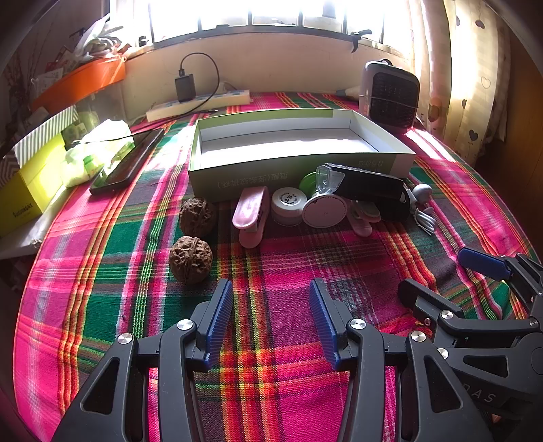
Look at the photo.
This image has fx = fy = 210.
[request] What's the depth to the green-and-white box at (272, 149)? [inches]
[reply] 9.7
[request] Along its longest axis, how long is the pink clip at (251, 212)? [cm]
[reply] 4.8
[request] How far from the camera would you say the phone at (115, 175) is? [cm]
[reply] 23.7
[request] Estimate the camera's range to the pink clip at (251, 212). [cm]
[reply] 14.1
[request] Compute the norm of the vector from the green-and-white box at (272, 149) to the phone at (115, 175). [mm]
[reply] 230
